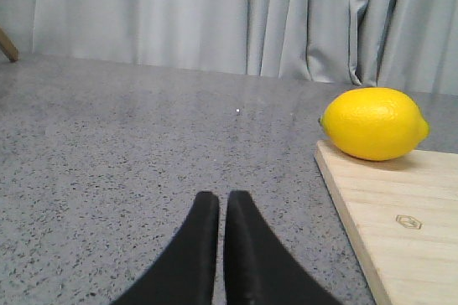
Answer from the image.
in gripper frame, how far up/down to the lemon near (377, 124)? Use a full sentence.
The up/down move of the end effector in its own frame that lines it up with the lemon near (377, 124) is 0.069 m down.
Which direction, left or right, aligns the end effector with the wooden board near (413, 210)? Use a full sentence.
With the gripper as reference, the wooden board near (413, 210) sits to the right.
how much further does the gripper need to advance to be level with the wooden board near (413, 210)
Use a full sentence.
The wooden board near (413, 210) lies ahead of the gripper tips, along the gripper axis, by 0.163 m.
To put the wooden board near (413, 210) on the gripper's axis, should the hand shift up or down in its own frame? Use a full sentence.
To aim directly at the wooden board near (413, 210), the end effector must shift, in its own frame, down.
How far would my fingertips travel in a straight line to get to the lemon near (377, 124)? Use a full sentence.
The lemon near (377, 124) lies roughly 0.272 m from the fingertips.
